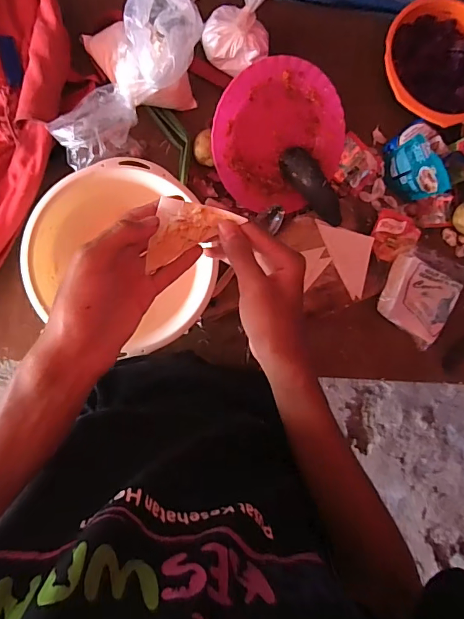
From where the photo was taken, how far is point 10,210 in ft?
1.846

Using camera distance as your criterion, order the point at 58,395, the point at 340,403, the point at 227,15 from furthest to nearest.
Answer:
the point at 340,403 > the point at 227,15 > the point at 58,395

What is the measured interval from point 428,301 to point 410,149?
0.238m

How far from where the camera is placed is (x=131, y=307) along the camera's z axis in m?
0.321

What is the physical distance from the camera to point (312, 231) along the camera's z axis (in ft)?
2.246

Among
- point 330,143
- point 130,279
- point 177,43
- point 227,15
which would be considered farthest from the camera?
point 330,143

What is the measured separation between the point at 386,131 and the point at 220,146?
30.2 centimetres

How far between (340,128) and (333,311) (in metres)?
0.291

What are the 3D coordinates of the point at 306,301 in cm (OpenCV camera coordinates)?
(11.9, -1.5, 70.2)

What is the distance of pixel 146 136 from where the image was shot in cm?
63.9

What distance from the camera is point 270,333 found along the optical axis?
34.2 centimetres

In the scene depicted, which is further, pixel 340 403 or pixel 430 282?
pixel 340 403

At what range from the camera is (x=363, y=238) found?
697mm

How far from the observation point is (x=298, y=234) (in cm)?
68.1

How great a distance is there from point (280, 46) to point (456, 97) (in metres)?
0.307

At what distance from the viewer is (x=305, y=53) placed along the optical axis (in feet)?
2.375

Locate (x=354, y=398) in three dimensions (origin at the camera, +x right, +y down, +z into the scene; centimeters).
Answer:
(43.7, 31.6, 158.4)

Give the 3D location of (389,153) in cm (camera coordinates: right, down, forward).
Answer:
(26.0, -26.0, 70.6)

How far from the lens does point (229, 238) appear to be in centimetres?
34.1

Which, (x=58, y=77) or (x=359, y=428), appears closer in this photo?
(x=58, y=77)

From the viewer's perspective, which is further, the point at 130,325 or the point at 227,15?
the point at 227,15

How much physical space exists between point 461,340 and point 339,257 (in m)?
0.260

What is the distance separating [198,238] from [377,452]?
4.841 ft
